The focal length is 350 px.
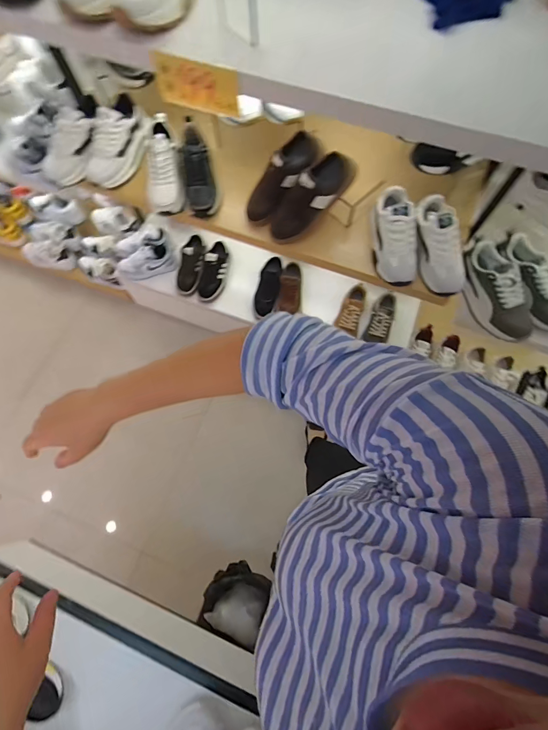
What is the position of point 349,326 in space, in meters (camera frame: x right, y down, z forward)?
(0.280, -0.143, 1.312)

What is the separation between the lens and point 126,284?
1510 mm

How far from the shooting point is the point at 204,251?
4.757 feet

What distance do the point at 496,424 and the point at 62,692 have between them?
95.4cm

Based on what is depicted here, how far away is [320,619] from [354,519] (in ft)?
0.273

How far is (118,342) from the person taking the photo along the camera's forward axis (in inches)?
71.08

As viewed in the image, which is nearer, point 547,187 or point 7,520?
point 547,187

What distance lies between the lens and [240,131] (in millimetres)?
977

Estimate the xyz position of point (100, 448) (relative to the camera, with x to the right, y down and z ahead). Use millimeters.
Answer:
(-695, 335, 1409)

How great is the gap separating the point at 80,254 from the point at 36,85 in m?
0.709

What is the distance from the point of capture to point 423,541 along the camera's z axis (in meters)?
0.217

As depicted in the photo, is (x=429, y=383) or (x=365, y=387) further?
(x=365, y=387)

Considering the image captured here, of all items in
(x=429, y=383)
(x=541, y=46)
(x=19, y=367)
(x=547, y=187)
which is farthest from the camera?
(x=19, y=367)

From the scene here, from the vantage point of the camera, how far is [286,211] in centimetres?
91.2

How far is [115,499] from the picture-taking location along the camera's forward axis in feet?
4.617

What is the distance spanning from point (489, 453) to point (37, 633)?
44.2 centimetres

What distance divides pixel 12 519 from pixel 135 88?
71.55 inches

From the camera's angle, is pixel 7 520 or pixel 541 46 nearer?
pixel 541 46

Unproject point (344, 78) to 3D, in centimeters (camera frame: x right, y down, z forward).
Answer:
(14.9, -60.1, 73.7)

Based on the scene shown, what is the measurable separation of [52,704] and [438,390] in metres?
0.947

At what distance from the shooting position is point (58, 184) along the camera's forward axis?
1.004m

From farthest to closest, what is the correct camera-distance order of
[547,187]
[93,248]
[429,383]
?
[93,248]
[547,187]
[429,383]

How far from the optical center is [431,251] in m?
0.866
